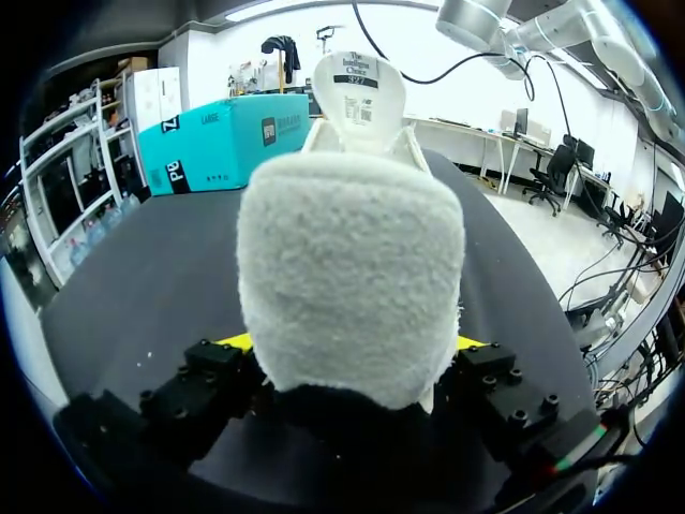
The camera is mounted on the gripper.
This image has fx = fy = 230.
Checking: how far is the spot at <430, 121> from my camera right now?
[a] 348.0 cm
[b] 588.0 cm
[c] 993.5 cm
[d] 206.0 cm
d
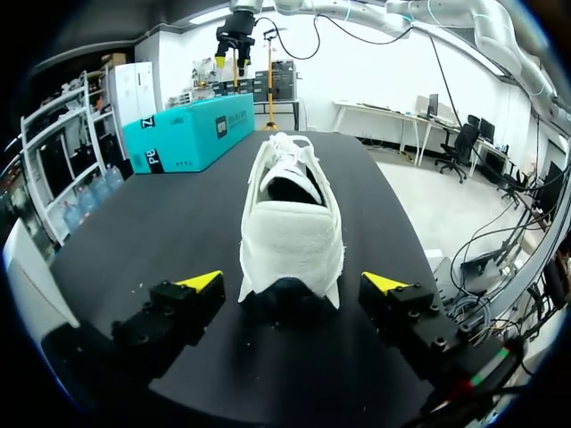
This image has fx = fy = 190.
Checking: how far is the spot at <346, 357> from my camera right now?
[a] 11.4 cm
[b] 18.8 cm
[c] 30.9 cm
a
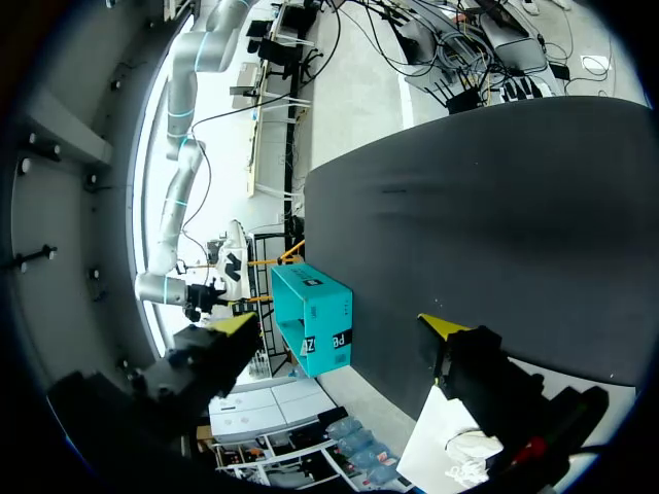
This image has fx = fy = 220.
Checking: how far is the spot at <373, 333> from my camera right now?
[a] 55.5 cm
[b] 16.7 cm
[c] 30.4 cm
a
